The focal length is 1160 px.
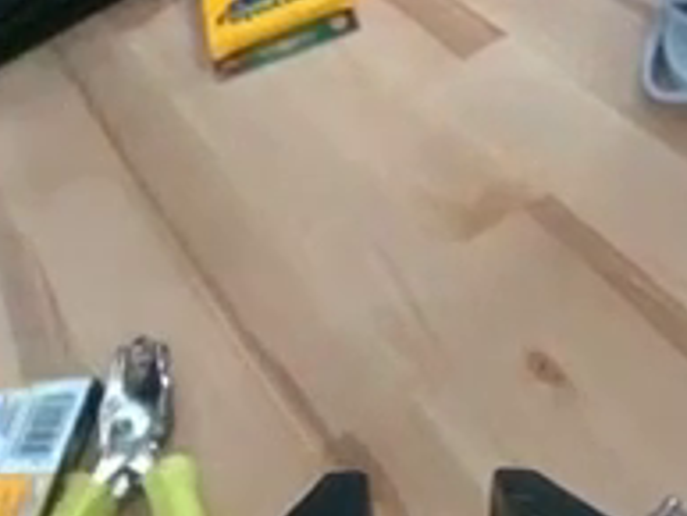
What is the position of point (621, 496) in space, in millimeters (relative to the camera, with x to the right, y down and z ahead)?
(80, 69, 330)

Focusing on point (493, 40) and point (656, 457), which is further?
point (493, 40)

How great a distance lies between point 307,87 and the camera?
529 millimetres

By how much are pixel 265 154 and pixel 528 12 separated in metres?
0.13

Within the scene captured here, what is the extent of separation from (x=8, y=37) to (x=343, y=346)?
0.33 m

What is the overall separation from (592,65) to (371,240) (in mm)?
121

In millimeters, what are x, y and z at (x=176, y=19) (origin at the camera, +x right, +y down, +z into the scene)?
(-87, -123, 613)

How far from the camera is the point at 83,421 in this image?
40.3 cm

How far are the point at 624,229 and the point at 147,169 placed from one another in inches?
8.67

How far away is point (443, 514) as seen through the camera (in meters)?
0.34

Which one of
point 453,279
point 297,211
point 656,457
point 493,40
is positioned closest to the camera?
point 656,457

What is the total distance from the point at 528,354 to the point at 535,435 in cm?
3.4

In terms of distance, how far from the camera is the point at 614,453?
34.2 centimetres

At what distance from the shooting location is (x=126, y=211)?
50.4 centimetres

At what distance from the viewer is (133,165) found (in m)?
0.53

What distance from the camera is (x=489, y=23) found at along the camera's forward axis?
0.52 m

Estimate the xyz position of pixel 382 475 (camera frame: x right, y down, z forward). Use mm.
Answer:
(12, 68, 361)

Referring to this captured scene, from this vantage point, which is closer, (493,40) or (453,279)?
(453,279)

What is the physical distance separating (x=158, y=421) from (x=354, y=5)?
0.836ft

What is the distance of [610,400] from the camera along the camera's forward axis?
1.166 feet

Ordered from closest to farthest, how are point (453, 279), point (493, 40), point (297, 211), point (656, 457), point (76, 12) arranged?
point (656, 457) → point (453, 279) → point (297, 211) → point (493, 40) → point (76, 12)

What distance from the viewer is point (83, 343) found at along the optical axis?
1.474 ft
